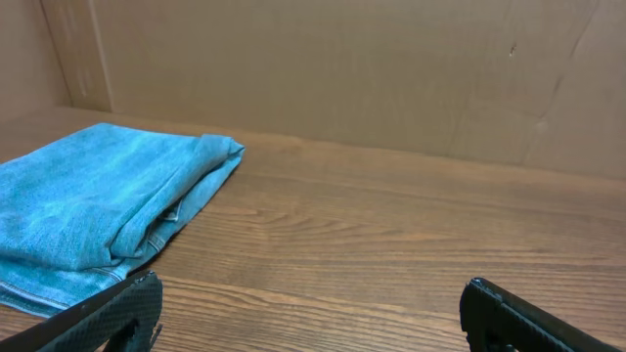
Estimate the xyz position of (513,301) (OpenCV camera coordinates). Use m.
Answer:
(0.048, 0.030, 0.075)

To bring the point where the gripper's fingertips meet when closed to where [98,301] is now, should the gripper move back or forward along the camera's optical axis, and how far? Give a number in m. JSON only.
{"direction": "back", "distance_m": 0.025}

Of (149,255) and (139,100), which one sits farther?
(139,100)

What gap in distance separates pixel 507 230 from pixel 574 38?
346 mm

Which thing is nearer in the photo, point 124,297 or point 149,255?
point 124,297

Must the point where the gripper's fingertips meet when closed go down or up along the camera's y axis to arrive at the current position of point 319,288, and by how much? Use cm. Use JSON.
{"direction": "down", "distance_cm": 7.5}

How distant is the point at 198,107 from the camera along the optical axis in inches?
24.03

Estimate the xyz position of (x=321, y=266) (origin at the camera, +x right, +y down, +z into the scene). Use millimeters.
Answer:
(7, 94, 335)

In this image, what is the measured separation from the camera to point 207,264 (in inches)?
12.60

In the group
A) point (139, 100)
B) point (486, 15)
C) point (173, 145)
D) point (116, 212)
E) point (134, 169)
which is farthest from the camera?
point (139, 100)

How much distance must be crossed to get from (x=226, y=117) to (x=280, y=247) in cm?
35.4

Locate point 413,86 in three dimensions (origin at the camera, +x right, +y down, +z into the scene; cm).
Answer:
(17.4, -16.1, 56.0)

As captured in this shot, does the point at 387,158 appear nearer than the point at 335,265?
No

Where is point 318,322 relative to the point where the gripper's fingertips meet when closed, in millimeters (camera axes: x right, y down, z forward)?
(4, 93, 182)

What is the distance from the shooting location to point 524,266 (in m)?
0.366

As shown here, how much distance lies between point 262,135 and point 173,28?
0.776ft

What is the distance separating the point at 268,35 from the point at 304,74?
8.8 centimetres

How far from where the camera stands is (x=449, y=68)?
0.541m

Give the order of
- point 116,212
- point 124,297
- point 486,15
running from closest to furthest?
point 124,297, point 116,212, point 486,15

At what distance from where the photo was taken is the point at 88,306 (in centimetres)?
6.8

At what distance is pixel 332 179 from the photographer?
1.630 feet

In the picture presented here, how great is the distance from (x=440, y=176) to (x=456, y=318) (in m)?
0.293

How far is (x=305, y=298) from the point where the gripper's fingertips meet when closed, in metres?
0.217

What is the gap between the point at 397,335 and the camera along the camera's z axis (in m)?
0.273

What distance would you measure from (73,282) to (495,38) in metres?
0.634

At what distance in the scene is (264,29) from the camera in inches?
20.97

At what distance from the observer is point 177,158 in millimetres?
404
